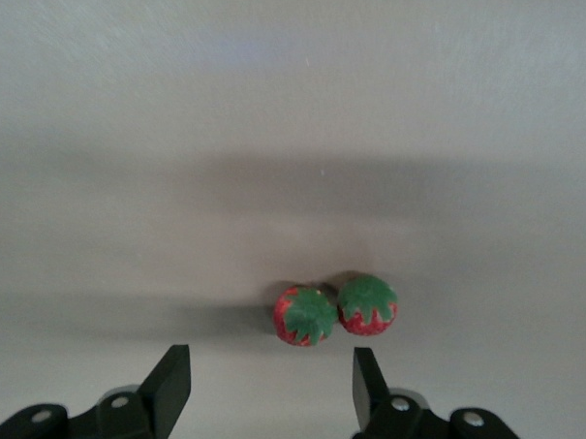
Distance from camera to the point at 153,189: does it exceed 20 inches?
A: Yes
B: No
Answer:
B: No
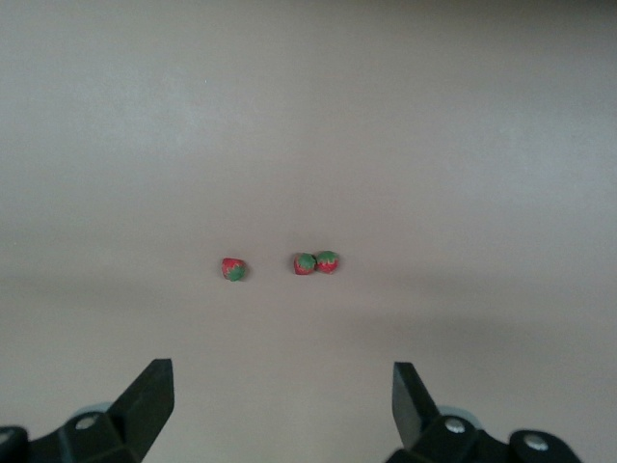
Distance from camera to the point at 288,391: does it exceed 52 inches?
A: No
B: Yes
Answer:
A: No
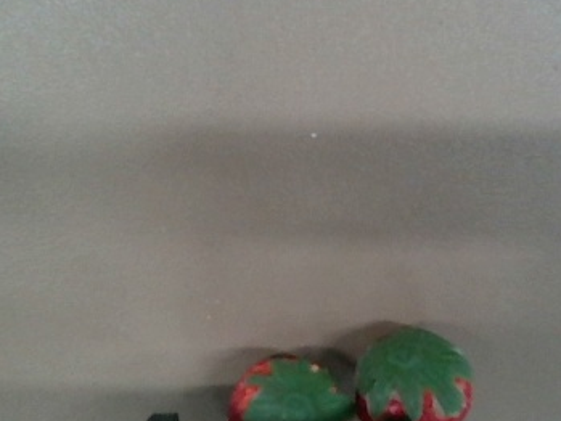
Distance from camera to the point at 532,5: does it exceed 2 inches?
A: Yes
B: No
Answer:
A: Yes
